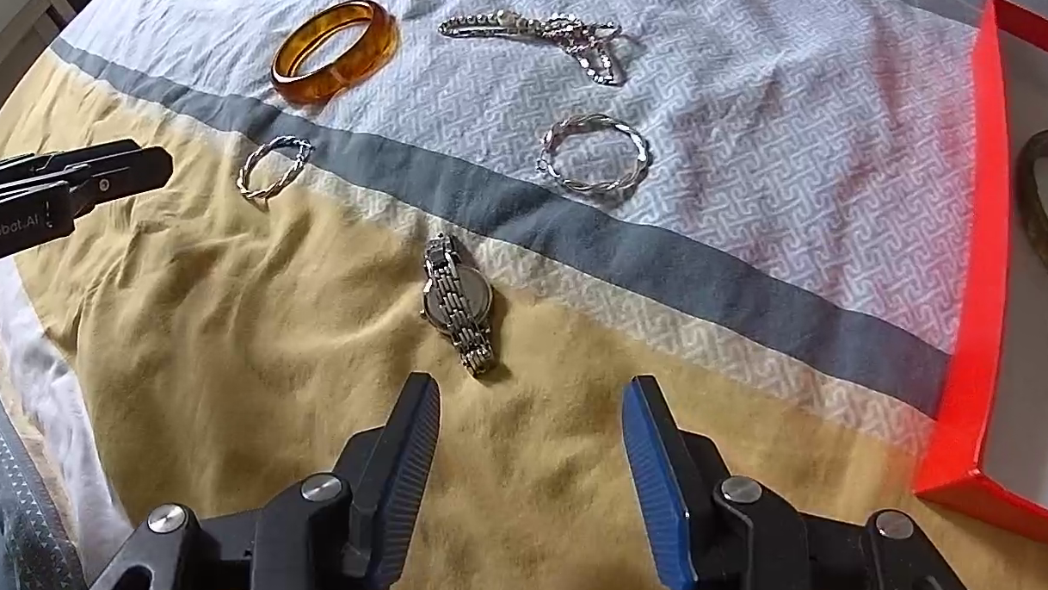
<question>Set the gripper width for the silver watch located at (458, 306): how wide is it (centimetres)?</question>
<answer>2.3 cm</answer>
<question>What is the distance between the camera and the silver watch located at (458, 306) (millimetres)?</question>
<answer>169 mm</answer>
